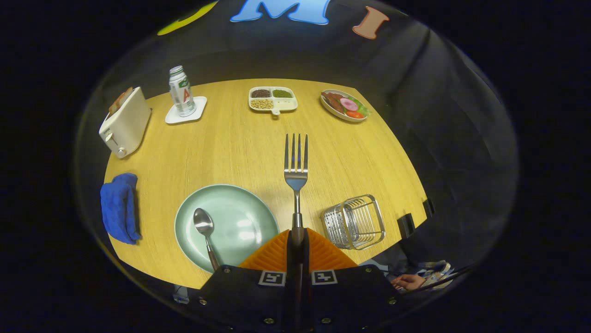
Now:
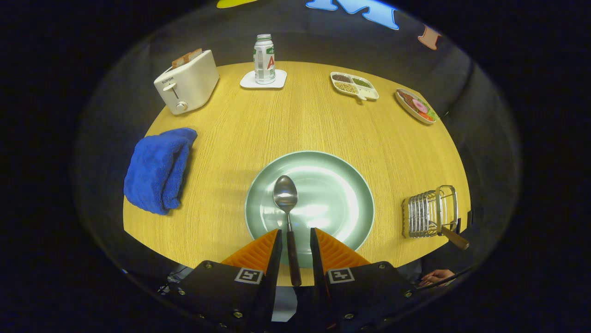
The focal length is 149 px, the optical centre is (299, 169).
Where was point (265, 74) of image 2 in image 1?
[184, 107]
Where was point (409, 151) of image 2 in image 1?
[330, 160]
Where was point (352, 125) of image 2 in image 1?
[261, 145]
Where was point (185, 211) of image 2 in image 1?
[146, 241]
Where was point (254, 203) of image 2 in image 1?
[183, 232]
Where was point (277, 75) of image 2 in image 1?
[197, 104]
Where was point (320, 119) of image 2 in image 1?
[229, 146]
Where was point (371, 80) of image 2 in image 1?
[294, 88]
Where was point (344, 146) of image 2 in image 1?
[251, 170]
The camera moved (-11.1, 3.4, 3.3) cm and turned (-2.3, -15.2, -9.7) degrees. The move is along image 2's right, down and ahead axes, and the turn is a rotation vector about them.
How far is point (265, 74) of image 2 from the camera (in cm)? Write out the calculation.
Same point in image 1: (184, 107)
Lens distortion: too large to triangulate
Depth by eye ≈ 30.6 cm
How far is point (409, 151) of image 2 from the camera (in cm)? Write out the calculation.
Same point in image 1: (330, 160)
Lens distortion: too large to triangulate
Depth by eye ≈ 31.4 cm
